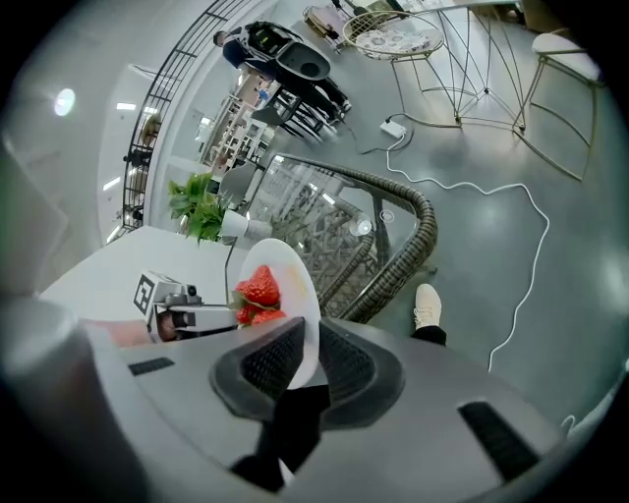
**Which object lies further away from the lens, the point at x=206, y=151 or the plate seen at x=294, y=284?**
The point at x=206, y=151

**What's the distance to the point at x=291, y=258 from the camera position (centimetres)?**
12.6 centimetres

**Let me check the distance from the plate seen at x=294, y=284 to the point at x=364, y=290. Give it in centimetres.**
8.0 centimetres

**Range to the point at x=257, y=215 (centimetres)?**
49.8 centimetres

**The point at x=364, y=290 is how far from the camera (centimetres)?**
15.5 centimetres

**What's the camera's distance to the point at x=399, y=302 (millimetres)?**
647 millimetres

